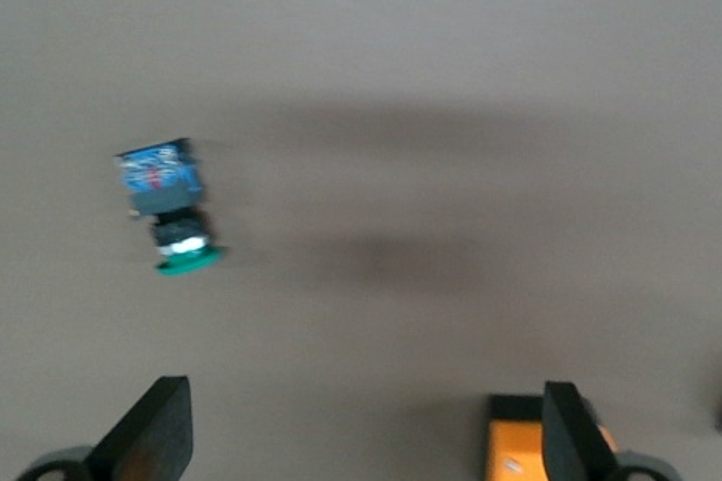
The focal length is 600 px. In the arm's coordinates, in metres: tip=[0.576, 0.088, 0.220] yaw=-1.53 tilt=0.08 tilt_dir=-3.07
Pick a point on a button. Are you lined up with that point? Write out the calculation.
Button: pixel (168, 211)
Going straight down, the gripper lands at: (390, 202)
Error right in the image ≈ -0.129 m
Error up in the image ≈ 0.002 m
Image right, in the arm's axes = (cos(yaw), sin(yaw)) = (cos(-1.53), sin(-1.53)) = (0.041, -0.999)
Image up, in the arm's axes = (-sin(yaw), cos(yaw)) = (0.999, 0.041)
Move = error right · image right + error up · image up = -0.129 · (0.041, -0.999) + 0.002 · (0.999, 0.041) = (-0.003, 0.129) m
Target = tip + move = (0.576, 0.088) + (-0.003, 0.129) = (0.573, 0.217) m
Length of the move = √((-0.003)² + 0.129²) = 0.129 m
Lined up (within 0.02 m)? 0.129 ≥ 0.02, so no
